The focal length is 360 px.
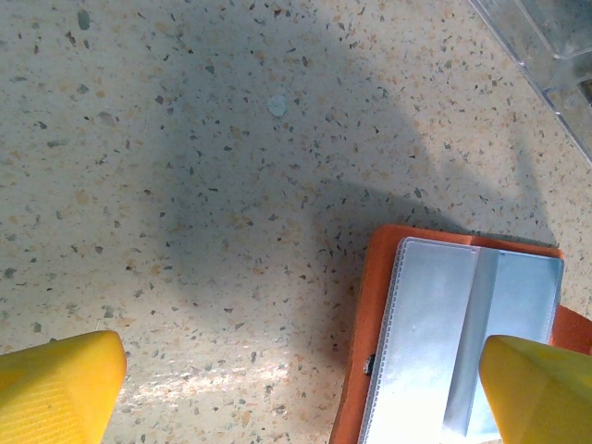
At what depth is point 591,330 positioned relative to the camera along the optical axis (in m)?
0.191

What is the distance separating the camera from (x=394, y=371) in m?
0.138

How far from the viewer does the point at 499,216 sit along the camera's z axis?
0.588 feet

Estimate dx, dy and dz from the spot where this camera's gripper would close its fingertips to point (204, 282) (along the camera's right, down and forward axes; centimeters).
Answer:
(-3.3, -1.3, 3.4)

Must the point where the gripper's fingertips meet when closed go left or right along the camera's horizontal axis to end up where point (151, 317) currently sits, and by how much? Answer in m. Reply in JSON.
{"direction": "left", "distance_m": 0.050}

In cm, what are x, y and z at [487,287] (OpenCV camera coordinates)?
(8.6, 3.0, 16.1)

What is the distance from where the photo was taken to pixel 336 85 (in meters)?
0.138

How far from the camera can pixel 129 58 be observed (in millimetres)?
111

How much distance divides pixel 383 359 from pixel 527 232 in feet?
0.372

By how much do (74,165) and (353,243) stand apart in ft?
0.338

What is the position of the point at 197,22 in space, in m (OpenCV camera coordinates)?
(-0.032, -0.065, 0.117)

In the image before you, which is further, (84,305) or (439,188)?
(439,188)

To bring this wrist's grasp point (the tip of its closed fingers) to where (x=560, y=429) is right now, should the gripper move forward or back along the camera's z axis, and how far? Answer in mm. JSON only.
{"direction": "back", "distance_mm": 27}

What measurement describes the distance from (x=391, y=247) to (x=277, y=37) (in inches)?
3.46

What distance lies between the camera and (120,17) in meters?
0.109

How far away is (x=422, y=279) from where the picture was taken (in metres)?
0.139

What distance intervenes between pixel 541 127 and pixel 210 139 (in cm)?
16.9

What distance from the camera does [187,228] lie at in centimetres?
12.3

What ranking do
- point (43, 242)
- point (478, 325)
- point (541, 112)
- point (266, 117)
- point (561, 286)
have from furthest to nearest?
point (561, 286) → point (541, 112) → point (478, 325) → point (266, 117) → point (43, 242)

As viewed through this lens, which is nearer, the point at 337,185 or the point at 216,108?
the point at 216,108

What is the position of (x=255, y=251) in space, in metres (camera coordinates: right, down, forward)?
(-0.015, 0.011, 0.133)

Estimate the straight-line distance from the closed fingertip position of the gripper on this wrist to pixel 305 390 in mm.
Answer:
65

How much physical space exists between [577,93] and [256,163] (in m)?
0.183

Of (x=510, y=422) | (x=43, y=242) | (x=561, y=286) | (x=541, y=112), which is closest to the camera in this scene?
(x=510, y=422)

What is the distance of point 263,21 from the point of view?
125mm

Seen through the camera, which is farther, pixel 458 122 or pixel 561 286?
pixel 561 286

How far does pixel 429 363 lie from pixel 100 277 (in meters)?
0.127
